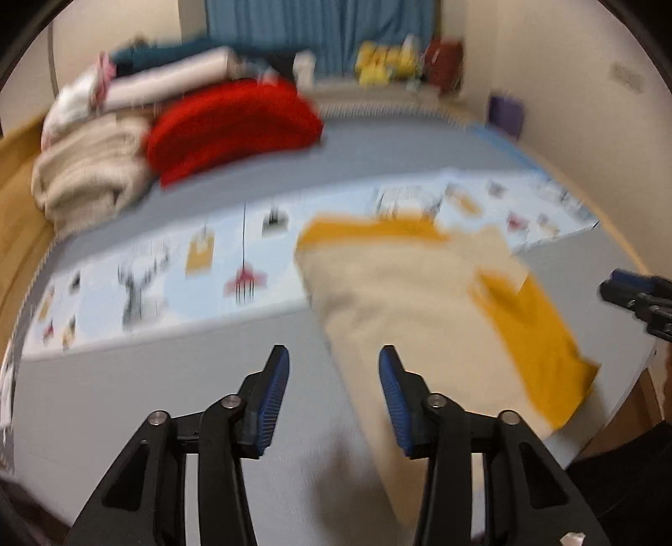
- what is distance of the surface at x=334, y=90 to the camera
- About 995 millimeters
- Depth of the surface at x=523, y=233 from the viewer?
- About 475 millimeters
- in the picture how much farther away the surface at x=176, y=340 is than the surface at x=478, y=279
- About 49 millimeters
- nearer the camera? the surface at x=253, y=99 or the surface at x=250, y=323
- The surface at x=250, y=323
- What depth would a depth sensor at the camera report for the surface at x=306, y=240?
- About 326 millimeters
